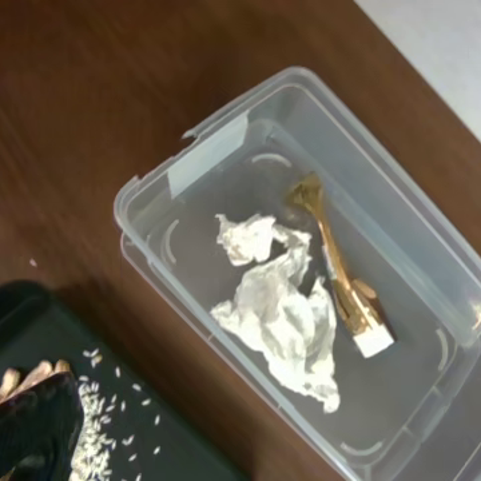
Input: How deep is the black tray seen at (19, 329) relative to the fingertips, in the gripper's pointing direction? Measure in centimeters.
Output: 19.9 cm
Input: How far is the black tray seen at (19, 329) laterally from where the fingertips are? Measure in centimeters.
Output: 21.5 cm left
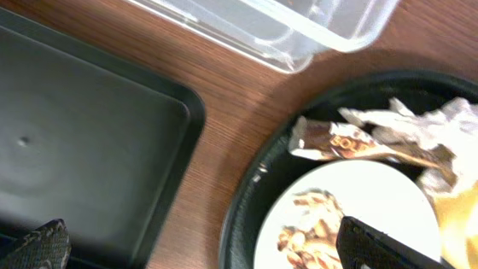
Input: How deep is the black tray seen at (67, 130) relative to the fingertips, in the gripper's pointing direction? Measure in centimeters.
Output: 14.7 cm
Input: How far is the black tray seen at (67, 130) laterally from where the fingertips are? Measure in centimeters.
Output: 12.1 cm left
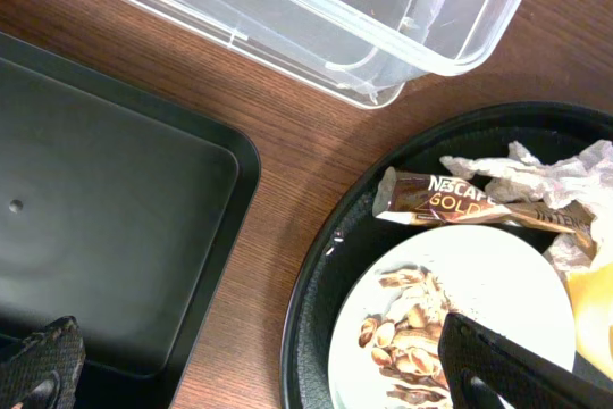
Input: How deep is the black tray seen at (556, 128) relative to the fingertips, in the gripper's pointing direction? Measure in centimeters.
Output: 20.5 cm
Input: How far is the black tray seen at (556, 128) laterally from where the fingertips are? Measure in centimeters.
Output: 22.3 cm right
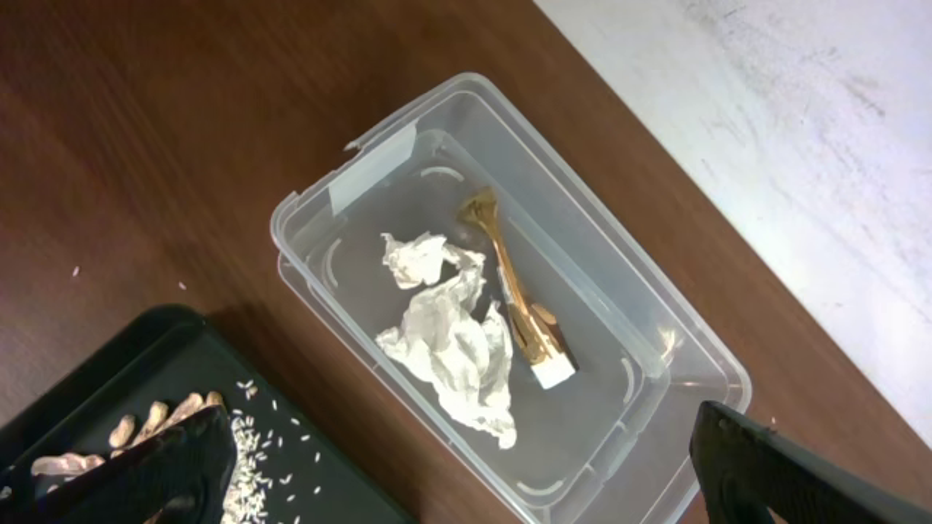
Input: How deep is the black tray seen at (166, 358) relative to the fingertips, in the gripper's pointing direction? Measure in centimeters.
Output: 19.9 cm
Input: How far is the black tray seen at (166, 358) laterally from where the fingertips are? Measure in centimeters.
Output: 21.5 cm left
